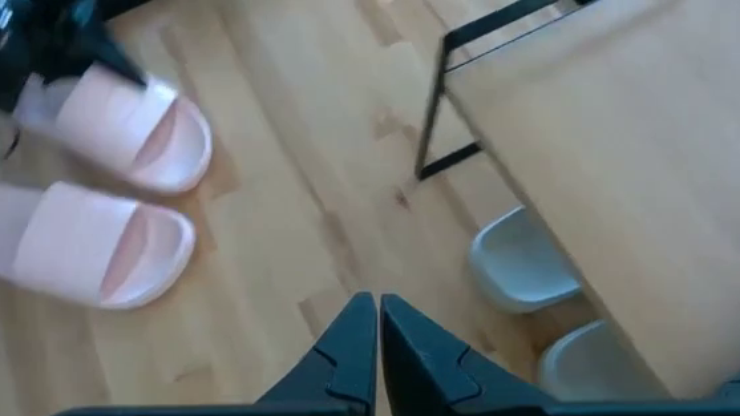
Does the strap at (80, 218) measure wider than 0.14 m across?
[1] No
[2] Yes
[1]
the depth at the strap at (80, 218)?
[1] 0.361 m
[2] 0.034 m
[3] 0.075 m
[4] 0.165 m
[1]
